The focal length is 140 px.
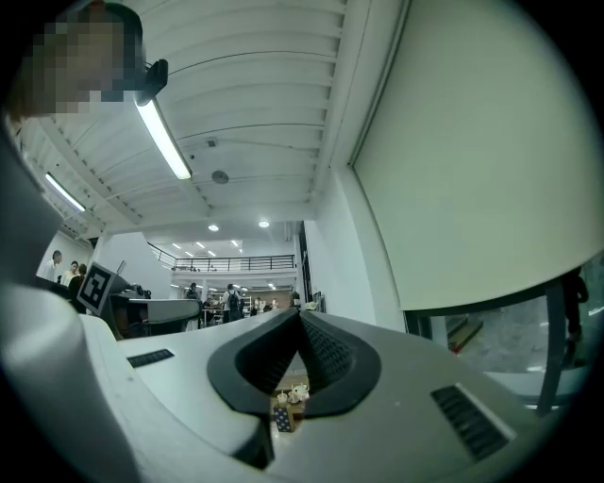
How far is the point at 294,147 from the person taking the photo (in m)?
1.444

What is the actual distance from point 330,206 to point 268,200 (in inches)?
43.31

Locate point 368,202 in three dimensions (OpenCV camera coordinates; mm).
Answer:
(620, -343, 1185)

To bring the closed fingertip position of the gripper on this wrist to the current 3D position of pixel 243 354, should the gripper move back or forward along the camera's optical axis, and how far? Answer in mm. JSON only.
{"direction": "back", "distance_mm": 50}

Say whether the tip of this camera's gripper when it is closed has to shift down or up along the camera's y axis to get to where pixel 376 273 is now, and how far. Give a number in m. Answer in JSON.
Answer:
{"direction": "down", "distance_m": 0.181}

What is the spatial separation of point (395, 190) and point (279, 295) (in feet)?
11.941

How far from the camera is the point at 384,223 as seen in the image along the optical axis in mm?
988

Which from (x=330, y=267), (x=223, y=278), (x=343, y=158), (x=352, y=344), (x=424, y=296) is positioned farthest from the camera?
(x=223, y=278)

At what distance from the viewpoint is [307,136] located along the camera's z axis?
1326 millimetres

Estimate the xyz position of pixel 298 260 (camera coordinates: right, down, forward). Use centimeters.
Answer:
(-2.6, 50.4, 344.7)

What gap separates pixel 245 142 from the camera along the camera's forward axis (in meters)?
1.310

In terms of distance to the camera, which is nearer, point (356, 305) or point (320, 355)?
point (320, 355)

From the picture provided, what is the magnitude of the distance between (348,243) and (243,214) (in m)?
1.768

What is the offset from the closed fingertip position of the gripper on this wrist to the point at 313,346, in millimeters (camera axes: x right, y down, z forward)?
(17, 20, -23)

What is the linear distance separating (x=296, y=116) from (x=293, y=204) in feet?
4.573

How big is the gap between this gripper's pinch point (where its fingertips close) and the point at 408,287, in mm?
997

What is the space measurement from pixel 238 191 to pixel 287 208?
0.834 meters

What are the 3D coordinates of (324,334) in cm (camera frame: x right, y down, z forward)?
(1.5, 5.9, 7.8)

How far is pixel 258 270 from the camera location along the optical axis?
12.368 ft

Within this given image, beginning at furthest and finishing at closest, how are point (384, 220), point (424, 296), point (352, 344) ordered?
point (384, 220), point (424, 296), point (352, 344)

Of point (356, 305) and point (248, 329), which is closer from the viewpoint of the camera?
point (248, 329)

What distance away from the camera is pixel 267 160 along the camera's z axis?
1.567 m

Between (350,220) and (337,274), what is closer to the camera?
(350,220)

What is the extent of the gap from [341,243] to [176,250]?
14.968ft

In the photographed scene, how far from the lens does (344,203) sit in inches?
47.88

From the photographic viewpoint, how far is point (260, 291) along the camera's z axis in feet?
12.341

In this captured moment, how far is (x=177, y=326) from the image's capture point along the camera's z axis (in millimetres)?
138
